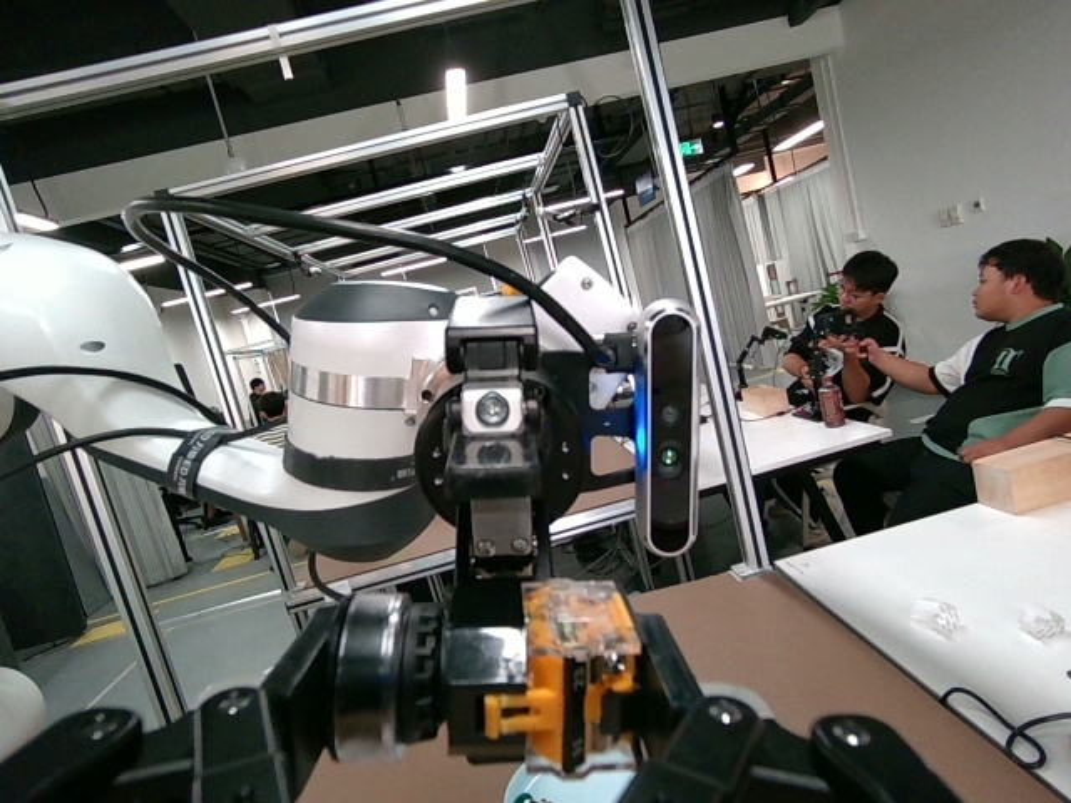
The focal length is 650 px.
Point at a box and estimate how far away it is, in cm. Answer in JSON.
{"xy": [1028, 477], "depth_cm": 126.6}
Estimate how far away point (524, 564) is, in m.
0.208
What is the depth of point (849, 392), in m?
2.791
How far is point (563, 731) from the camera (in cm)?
12.2
